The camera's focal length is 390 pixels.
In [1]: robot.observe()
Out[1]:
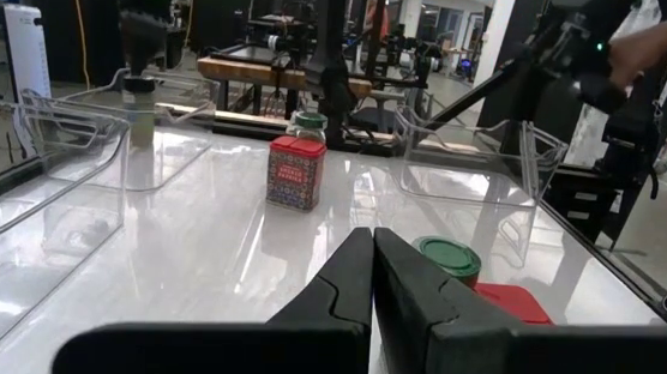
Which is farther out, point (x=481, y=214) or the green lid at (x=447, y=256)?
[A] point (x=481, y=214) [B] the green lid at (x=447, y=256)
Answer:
[A]
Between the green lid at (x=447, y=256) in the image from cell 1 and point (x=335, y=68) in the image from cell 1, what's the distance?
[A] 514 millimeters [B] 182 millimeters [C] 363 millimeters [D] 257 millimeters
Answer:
[A]
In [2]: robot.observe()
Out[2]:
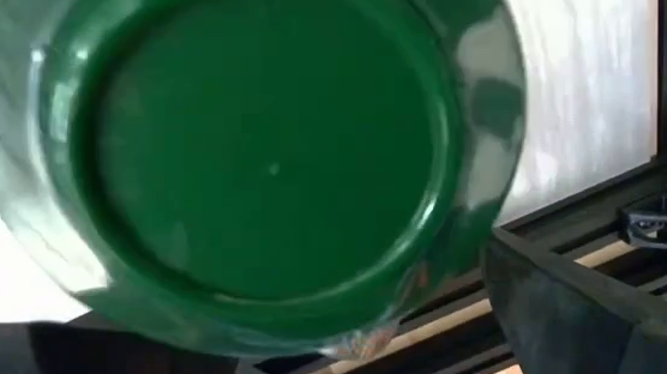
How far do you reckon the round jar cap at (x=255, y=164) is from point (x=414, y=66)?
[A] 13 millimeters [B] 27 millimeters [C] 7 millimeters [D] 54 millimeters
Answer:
[B]
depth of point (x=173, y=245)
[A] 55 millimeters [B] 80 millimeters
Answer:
[A]
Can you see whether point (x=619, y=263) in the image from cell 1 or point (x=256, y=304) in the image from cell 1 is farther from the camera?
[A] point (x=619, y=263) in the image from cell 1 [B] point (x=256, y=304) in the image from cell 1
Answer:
[A]
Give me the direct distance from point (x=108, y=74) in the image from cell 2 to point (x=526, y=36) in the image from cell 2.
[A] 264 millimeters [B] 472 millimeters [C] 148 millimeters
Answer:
[C]
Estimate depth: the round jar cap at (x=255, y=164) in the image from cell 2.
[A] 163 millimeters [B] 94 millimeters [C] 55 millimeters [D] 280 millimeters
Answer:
[C]
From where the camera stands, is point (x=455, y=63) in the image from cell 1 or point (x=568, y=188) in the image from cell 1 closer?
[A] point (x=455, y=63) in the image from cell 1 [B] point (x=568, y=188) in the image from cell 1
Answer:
[B]
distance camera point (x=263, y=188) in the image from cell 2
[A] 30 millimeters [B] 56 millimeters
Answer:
[B]
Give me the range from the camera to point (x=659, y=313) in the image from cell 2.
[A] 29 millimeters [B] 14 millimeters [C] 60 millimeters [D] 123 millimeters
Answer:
[C]
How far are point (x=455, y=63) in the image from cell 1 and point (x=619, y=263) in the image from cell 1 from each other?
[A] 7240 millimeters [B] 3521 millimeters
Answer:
[B]
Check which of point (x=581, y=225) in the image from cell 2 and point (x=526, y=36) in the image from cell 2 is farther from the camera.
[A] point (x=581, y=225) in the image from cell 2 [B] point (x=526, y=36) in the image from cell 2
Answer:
[A]
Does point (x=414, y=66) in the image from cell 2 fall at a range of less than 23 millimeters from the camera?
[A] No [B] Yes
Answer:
[A]
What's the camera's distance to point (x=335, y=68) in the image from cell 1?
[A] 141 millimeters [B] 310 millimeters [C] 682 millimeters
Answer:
[C]
